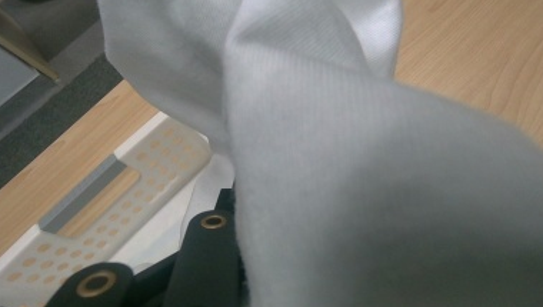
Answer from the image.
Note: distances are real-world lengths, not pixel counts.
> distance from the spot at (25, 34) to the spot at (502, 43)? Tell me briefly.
~1.885 m
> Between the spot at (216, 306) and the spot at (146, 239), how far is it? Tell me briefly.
Estimated: 0.278 m.
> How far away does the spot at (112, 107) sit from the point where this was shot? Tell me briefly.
Approximately 0.383 m.
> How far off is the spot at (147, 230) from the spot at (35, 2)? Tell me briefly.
That's roughly 1.895 m.
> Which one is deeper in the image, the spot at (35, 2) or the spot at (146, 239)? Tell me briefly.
The spot at (35, 2) lies farther out.
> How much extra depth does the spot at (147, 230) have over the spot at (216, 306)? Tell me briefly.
Estimated 0.251 m.
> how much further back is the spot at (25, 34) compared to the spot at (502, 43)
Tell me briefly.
I'd say 1.167 m.
